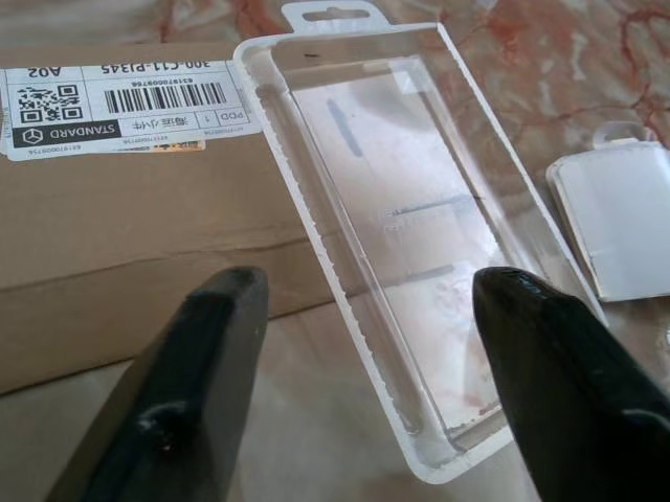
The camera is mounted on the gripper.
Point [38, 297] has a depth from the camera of 140 mm.
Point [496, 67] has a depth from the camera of 294 mm.
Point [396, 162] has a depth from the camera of 198 mm.
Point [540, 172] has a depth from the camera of 244 mm.
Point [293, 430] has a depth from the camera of 151 mm.
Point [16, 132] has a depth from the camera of 158 mm.
